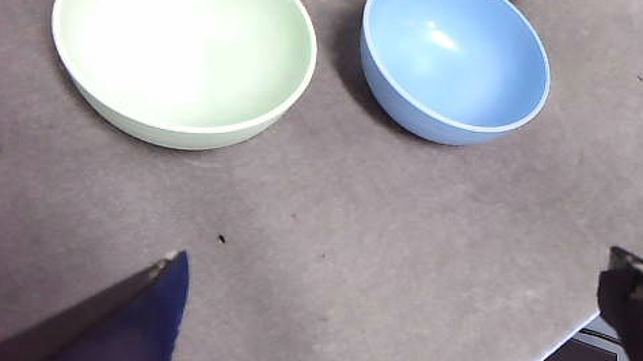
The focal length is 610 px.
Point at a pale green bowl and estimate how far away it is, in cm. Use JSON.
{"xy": [183, 35], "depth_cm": 39.7}
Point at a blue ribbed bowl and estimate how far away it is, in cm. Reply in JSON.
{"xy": [456, 53], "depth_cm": 47.8}
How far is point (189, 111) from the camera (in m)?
0.38
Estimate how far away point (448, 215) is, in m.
0.41
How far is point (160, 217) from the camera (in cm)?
34.2
